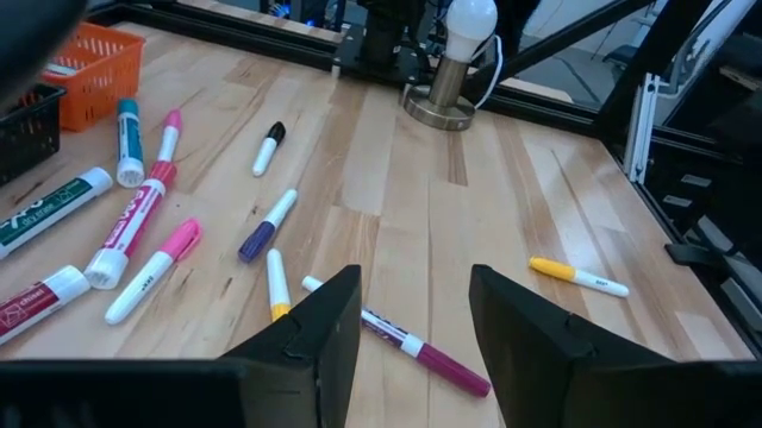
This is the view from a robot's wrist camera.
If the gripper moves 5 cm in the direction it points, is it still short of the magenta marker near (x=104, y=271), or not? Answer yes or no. Yes
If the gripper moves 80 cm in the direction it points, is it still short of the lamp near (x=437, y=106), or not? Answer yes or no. No
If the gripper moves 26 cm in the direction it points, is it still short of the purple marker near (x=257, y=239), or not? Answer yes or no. No
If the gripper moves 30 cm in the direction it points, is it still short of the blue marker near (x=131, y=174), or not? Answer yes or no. No
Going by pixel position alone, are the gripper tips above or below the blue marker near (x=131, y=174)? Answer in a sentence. In the shot, the gripper tips are below the blue marker near (x=131, y=174).
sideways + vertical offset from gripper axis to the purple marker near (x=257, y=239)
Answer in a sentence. To line the gripper up with the purple marker near (x=257, y=239) in its own frame, it should move 10.1 cm left and 5.4 cm down.
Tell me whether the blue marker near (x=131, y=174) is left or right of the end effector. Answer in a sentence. In this image, the blue marker near (x=131, y=174) sits on the gripper's left.
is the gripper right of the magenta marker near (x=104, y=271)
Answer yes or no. Yes
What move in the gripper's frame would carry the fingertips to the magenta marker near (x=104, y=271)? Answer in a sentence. Measured from the fingertips in the gripper's frame, the magenta marker near (x=104, y=271) lies 17.7 cm left, 5.2 cm down and 10.5 cm forward.
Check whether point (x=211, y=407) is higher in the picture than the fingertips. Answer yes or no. No.
